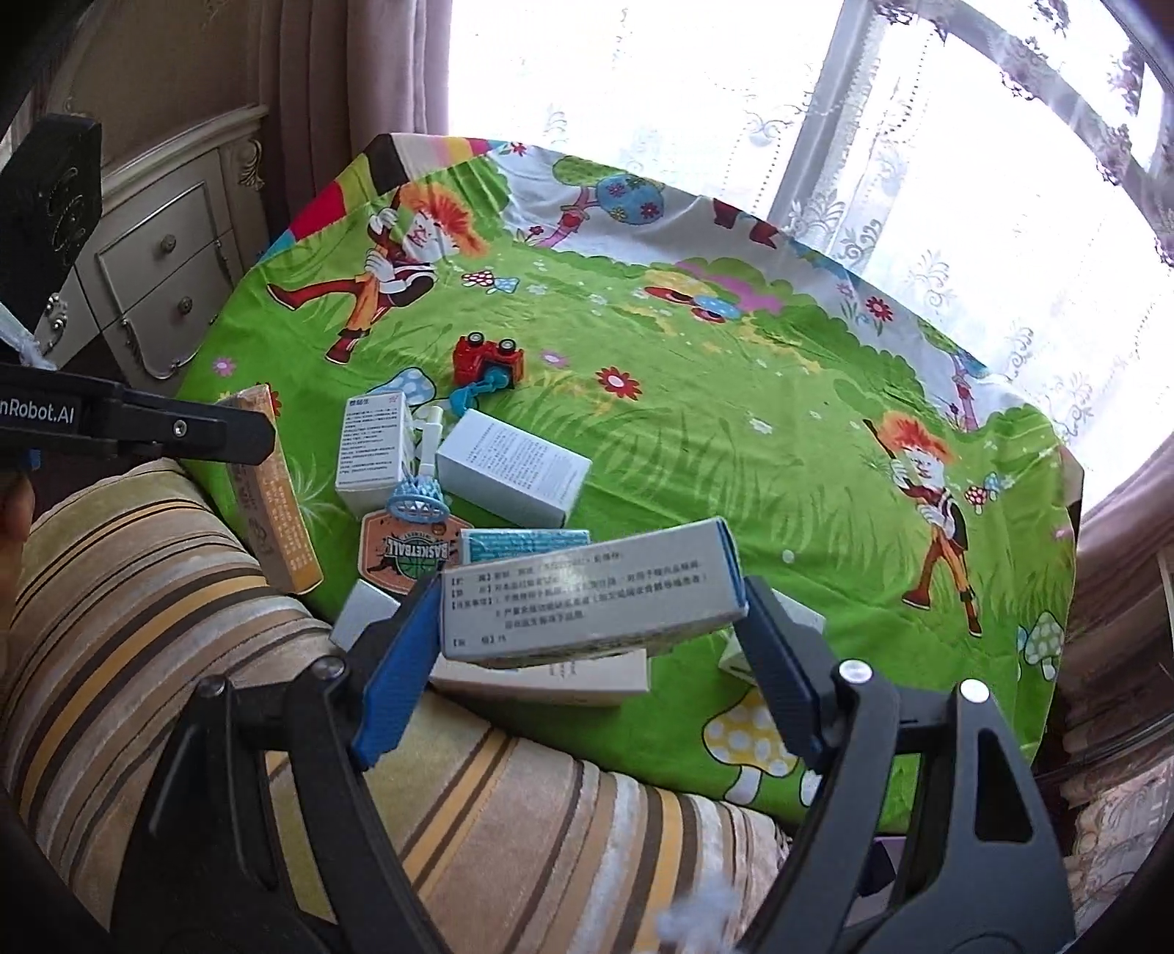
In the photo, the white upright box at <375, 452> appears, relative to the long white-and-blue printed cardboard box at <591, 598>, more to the left.
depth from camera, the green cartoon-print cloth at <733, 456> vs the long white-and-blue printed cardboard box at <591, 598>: farther
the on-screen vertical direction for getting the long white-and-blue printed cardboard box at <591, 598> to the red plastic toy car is up
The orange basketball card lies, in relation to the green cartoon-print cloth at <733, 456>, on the left side of it in the image.
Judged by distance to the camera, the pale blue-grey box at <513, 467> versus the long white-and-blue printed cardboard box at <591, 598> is farther.
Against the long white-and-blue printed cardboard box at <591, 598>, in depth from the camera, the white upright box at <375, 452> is farther.
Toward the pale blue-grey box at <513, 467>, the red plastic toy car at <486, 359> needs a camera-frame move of 3.3 cm right, 7.6 cm down and 6.6 cm back.
